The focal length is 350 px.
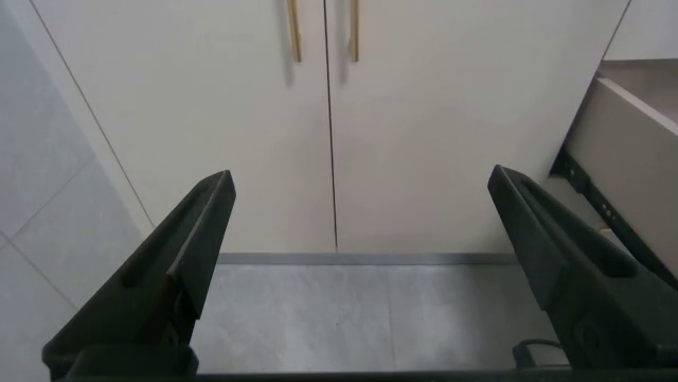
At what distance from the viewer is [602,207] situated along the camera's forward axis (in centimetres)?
52.5

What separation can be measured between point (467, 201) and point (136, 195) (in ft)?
2.18

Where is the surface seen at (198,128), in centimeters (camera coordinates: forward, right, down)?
(57.8, -23.6, -11.9)

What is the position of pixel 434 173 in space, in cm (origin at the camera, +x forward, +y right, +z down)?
(63.2, 18.1, -4.6)

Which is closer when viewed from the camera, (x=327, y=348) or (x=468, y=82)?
(x=468, y=82)

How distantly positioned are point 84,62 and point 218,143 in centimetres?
22.8

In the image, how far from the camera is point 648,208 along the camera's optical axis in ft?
1.47

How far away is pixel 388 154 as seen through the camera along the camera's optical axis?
1.990 ft

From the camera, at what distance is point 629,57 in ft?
1.58

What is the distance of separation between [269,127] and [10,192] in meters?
0.38

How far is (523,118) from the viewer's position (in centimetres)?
55.1

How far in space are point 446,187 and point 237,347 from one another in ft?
1.82

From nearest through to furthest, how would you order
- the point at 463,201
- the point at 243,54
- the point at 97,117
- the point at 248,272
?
the point at 243,54
the point at 97,117
the point at 463,201
the point at 248,272

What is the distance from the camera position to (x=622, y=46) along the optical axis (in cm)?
47.2

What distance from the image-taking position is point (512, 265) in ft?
2.84

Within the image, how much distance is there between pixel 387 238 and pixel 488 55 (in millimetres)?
410

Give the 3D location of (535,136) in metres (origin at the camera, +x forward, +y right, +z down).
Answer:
(0.572, 0.338, -0.106)

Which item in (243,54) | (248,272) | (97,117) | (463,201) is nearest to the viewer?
(243,54)

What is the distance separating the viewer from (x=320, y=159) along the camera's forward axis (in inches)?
24.27

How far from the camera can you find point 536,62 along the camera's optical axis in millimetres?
491

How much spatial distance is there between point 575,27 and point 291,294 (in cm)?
74.1

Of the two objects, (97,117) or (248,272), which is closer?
(97,117)

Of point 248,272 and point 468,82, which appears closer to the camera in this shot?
point 468,82
